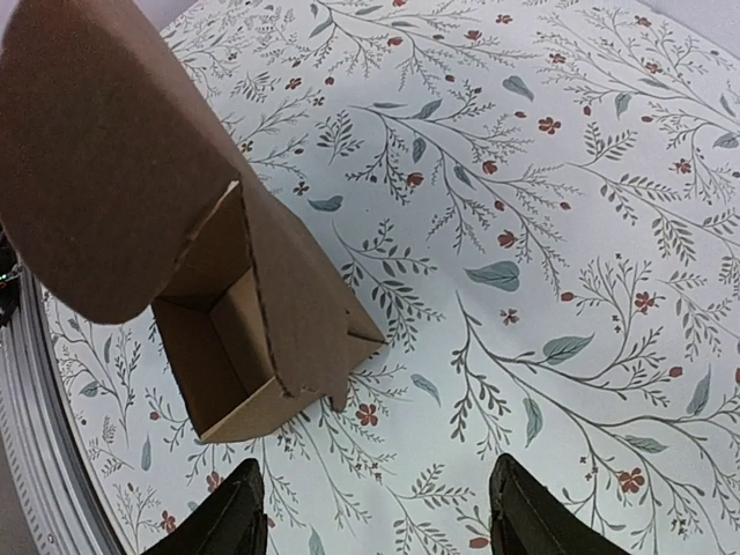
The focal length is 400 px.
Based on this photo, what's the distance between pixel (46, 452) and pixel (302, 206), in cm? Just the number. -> 37.6
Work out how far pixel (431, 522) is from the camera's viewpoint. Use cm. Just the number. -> 19.3
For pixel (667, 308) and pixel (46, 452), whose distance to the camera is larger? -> pixel (46, 452)
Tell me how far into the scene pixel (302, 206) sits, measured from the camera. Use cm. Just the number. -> 29.0
